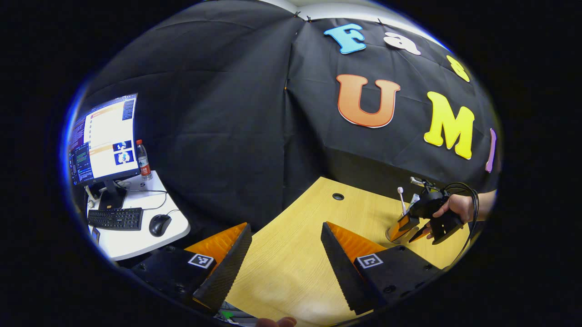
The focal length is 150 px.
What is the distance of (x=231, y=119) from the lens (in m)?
0.578

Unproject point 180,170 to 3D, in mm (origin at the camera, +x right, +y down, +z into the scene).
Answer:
(-508, 11, 534)

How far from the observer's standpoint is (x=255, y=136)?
26.18 inches

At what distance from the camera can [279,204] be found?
0.889 metres

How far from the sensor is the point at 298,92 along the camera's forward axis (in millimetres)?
645

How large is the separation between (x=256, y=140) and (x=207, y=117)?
263 millimetres

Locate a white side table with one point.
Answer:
[136, 236]

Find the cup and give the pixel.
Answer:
[407,234]

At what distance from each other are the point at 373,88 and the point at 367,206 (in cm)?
60.4

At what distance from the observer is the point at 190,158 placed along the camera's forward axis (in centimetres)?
54.4

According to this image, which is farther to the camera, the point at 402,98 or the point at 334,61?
the point at 334,61

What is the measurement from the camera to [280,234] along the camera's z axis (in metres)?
0.358

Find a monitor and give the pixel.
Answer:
(103,138)

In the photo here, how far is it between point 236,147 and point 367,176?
64.3 centimetres

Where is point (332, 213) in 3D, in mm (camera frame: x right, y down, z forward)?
(149, 181, 474)

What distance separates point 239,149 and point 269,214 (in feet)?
1.652

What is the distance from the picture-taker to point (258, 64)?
20.60 inches

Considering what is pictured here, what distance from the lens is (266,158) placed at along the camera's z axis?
0.733 metres

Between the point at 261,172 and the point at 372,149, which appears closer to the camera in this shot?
the point at 372,149

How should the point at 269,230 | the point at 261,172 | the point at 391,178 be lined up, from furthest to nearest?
the point at 261,172 → the point at 391,178 → the point at 269,230
